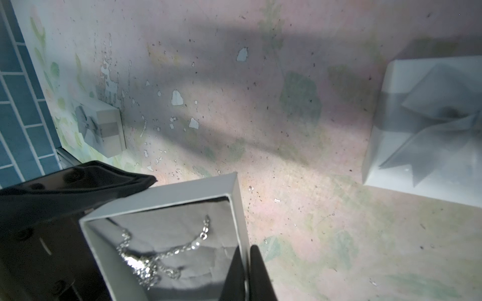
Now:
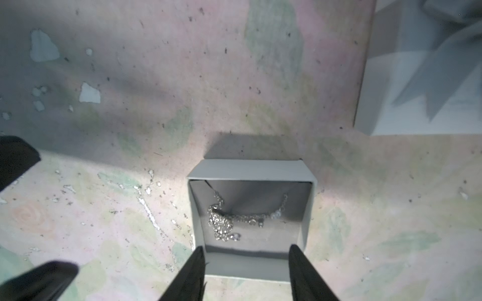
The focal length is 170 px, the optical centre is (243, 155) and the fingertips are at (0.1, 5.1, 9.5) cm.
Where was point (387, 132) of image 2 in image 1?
[377, 185]
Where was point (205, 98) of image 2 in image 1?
[253, 134]
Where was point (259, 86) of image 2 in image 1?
[288, 132]
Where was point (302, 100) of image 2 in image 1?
[318, 145]
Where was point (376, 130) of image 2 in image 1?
[367, 182]
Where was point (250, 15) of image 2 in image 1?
[284, 87]
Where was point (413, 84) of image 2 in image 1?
[398, 155]
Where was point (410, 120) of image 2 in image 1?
[397, 180]
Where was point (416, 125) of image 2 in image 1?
[404, 186]
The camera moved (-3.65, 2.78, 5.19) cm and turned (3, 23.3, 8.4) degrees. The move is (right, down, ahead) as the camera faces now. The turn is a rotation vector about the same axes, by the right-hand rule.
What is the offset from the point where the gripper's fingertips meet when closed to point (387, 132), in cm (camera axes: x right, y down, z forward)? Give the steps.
Same point in image 1: (377, 185)
Lens distortion: small
With the camera's turn undone = (377, 185) rotated by (-3, -23.3, -8.4) degrees = (292, 176)
Shift in x = 292 − 387 = -95 px
Pixels from centre = 292 − 243 = 49 px
Depth = (focal length × move right − pixels from centre × move ahead) / shift = (170 × (-3.65) − 49 × 5.19) / (-95) = (-620.5 − 254.31) / (-95) = -874.81 / (-95) = 9.2 cm
Right of the camera = (x − centre x) × depth / focal length = (387 − 243) × 9.2 / 170 = 7.8 cm
Down from the camera = (y − centre y) × depth / focal length = (132 − 155) × 9.2 / 170 = -1.2 cm
Offset = (right, down, depth) − fingertips = (7.8, -1.2, 9.2) − (0.1, 5.1, 9.5) = (7.7, -6.3, -0.3) cm
Is that point where the fingertips would close? no
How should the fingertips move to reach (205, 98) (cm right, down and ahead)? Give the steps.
Same point in image 1: (253, 134)
Lens distortion: small
With the camera's turn undone = (253, 134) rotated by (-3, -23.3, -8.4) degrees = (179, 146)
Shift in y = 146 − 98 = 48 px
Pixels from centre = 146 − 155 = -9 px
Depth = (focal length × move down − pixels from centre × move ahead) / shift = (170 × 2.78 − (-9) × 5.19) / 48 = (472.6 − (-46.71)) / 48 = 519.31 / 48 = 10.8 cm
Right of the camera ≈ -2.4 cm
Down from the camera ≈ -3.4 cm
Offset = (right, down, depth) − fingertips = (-2.4, -3.4, 10.8) − (0.1, 5.1, 9.5) = (-2.5, -8.5, 1.3) cm
Is that point where the fingertips would close? no
